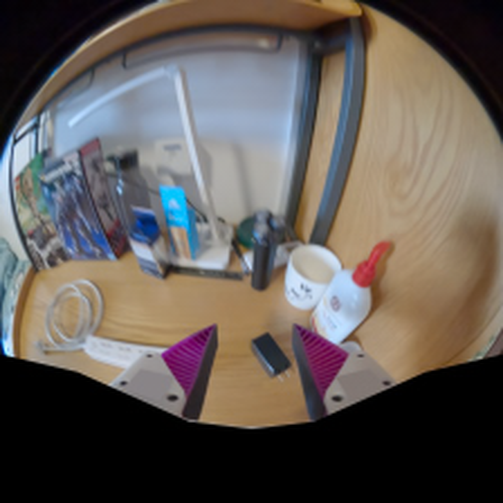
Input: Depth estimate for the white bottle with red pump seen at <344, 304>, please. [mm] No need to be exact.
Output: 226 mm
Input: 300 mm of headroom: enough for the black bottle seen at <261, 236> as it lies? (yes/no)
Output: yes
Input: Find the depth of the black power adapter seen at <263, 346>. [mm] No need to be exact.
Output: 260 mm
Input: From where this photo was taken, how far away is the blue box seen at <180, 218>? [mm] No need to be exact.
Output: 339 mm
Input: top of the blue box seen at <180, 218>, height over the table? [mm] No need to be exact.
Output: 181 mm
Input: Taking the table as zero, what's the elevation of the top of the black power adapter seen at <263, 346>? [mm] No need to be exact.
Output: 43 mm
